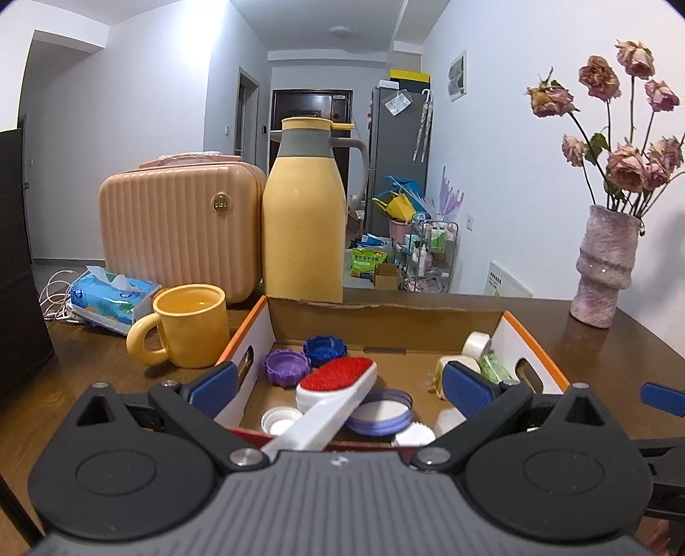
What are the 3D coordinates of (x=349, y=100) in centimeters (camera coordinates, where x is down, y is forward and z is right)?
(-268.7, 410.2, 11.2)

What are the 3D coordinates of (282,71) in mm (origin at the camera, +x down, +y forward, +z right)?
(-3170, 3919, -868)

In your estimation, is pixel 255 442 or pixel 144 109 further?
pixel 144 109

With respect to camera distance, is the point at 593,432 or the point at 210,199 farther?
the point at 210,199

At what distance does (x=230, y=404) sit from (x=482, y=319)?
0.330m

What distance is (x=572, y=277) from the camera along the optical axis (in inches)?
34.19

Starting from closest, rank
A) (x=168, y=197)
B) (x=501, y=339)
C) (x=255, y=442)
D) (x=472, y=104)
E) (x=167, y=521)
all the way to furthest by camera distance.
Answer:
1. (x=167, y=521)
2. (x=255, y=442)
3. (x=501, y=339)
4. (x=168, y=197)
5. (x=472, y=104)

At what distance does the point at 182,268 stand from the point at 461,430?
512mm

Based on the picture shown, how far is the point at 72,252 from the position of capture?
2668 mm

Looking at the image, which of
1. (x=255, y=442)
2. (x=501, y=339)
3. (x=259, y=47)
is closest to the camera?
(x=255, y=442)

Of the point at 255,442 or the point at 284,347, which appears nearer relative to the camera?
the point at 255,442

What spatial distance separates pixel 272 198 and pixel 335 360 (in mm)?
266

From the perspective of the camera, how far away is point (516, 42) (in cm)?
101.7

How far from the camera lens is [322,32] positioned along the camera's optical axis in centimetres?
305.9

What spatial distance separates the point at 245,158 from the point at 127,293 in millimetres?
3860

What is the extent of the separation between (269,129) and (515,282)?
4.292 meters

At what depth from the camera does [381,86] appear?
8.474 feet

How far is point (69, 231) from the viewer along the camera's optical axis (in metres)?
2.582

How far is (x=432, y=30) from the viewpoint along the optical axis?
2.383m

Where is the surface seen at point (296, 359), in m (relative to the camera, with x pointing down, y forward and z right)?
(0.087, 0.368, -0.053)

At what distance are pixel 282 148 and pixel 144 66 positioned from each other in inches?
117.48

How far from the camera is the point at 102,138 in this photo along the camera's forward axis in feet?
7.414

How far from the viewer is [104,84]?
2.054 m
